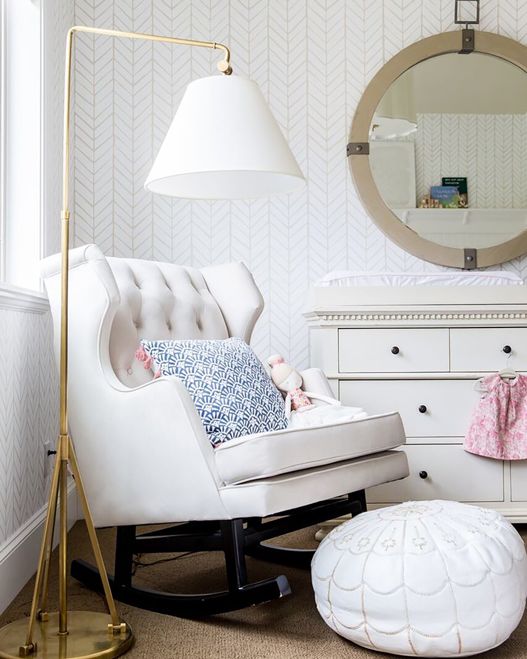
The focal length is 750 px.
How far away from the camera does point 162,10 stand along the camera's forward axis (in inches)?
124

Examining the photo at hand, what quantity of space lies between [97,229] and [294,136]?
3.03 feet

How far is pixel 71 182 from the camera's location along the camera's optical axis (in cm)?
311

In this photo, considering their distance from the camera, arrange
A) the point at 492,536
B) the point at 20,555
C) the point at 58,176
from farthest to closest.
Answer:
the point at 58,176 > the point at 20,555 > the point at 492,536

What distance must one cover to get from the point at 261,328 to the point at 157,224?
623 millimetres

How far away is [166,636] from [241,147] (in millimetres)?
1169

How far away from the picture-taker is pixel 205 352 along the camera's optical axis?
214cm

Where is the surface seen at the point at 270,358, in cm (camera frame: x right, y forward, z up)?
(2, 248, -10)

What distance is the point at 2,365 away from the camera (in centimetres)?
195

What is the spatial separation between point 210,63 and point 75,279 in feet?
5.15

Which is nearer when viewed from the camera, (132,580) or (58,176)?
(132,580)

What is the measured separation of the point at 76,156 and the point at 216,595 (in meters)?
2.01

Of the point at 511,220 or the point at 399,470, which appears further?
the point at 511,220

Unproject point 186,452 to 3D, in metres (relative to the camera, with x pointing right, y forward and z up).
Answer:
(-0.18, 1.77, -0.29)

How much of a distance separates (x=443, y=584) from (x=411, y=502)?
1.10 ft

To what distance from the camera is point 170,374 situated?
6.77 feet

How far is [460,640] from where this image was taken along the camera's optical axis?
1.51m

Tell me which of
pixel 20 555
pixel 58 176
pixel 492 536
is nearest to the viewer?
pixel 492 536

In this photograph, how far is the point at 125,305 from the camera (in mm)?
2170

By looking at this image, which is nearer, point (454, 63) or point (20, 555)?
point (20, 555)

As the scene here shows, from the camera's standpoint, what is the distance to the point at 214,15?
3.15m

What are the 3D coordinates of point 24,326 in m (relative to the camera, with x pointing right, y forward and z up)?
(-0.70, 2.19, 0.01)

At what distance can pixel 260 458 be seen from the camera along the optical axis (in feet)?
5.56
